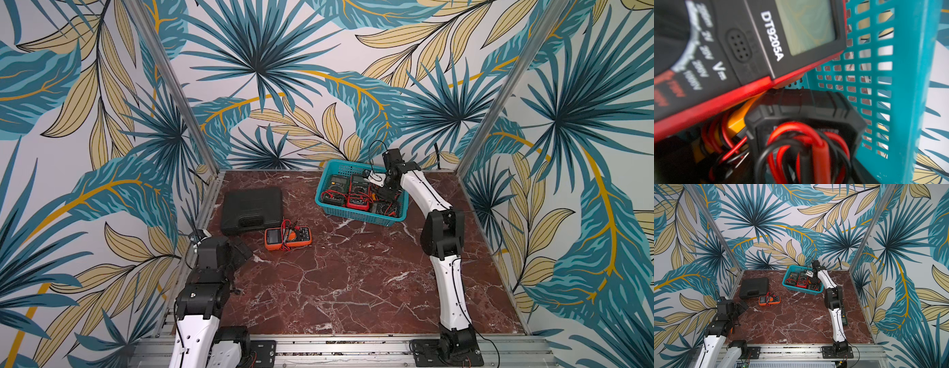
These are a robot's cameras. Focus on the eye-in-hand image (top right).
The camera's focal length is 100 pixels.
Q1. Which way is the teal basket at pixel 903,80 from the gripper, left or right?
A1. Right

